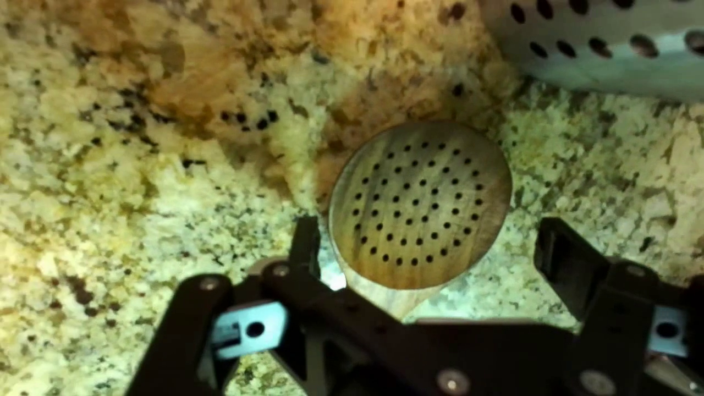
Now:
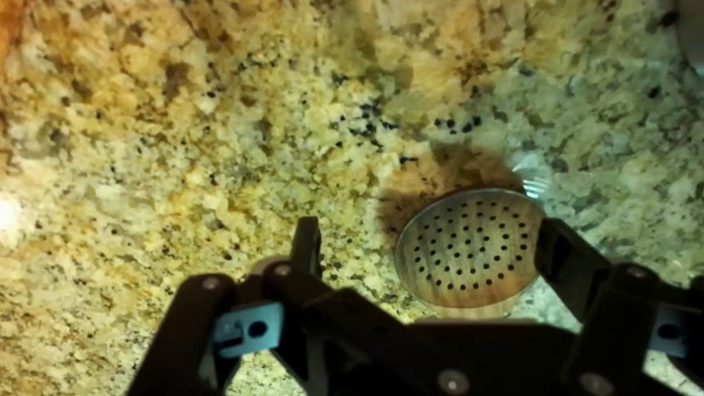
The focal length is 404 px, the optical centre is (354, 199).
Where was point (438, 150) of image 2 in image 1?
[231, 151]
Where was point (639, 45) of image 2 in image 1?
[434, 37]
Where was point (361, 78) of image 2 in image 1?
[115, 55]
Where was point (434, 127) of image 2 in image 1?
[222, 122]
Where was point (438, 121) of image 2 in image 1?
[225, 114]
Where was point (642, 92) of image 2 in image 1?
[446, 89]
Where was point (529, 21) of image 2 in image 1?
[315, 0]
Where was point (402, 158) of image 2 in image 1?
[186, 161]
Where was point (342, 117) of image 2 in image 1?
[96, 106]
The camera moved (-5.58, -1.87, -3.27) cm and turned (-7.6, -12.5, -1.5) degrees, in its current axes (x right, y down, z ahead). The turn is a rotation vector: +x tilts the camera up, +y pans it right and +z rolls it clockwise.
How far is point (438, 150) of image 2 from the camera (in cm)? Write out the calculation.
Match in image 1: (231, 151)
Lens distortion: small
Corrected for the turn = (231, 151) rotated by (7.6, 12.5, 1.5) degrees = (323, 96)
Shift in x = 323 - 438 = -115 px
Pixels from centre = 323 - 354 = -31 px
Depth = (focal length * move right - pixels from centre * move ahead) / shift = (404 * (-5.58) - (-31) * (-3.27)) / (-115) = (-2254.32 - 101.37) / (-115) = -2355.69 / (-115) = 20.5 cm
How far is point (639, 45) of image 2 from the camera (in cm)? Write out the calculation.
Match in image 1: (434, 37)
Lens distortion: small
Corrected for the turn = (434, 37) rotated by (7.6, 12.5, 1.5) degrees = (547, -41)
Shift in x = 547 - 639 = -92 px
Pixels from centre = 547 - 354 = 193 px
Depth = (focal length * move right - pixels from centre * move ahead) / shift = (404 * (-5.58) - 193 * (-3.27)) / (-92) = (-2254.32 - (-631.11)) / (-92) = -1623.21 / (-92) = 17.6 cm
